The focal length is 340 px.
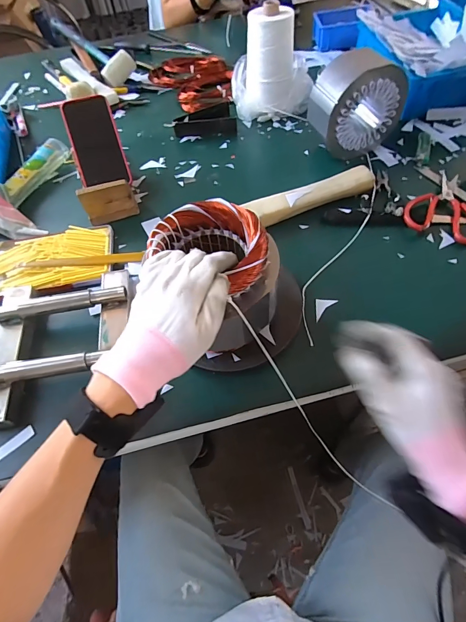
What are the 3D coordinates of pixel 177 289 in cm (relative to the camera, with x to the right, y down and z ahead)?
(-4.7, -1.8, 29.1)

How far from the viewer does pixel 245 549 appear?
2.988 feet

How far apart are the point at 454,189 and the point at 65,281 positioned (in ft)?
2.070

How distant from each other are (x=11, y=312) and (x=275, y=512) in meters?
0.869

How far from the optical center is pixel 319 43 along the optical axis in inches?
33.18

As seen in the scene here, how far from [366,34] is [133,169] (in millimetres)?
561

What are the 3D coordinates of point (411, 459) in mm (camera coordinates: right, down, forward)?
(148, 122, 282)

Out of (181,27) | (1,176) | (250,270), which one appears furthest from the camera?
(181,27)

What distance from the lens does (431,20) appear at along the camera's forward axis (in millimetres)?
730

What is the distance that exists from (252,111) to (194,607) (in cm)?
84.6

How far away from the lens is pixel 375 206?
0.550m

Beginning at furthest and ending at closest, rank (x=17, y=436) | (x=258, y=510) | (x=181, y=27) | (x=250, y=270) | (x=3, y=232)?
1. (x=181, y=27)
2. (x=258, y=510)
3. (x=3, y=232)
4. (x=17, y=436)
5. (x=250, y=270)

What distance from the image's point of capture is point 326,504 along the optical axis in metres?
0.959

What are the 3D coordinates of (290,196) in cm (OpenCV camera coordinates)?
(9.1, -18.3, 54.8)

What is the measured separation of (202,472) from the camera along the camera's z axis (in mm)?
997

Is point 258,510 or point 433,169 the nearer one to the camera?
point 433,169

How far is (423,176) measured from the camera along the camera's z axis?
1.931 ft

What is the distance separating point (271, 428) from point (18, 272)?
821 millimetres

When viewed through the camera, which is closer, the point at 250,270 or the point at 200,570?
the point at 250,270

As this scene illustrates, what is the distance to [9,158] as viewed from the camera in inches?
28.29

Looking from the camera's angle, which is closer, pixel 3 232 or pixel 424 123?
pixel 3 232

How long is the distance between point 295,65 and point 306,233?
1.368ft

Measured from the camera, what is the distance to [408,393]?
28.9 centimetres
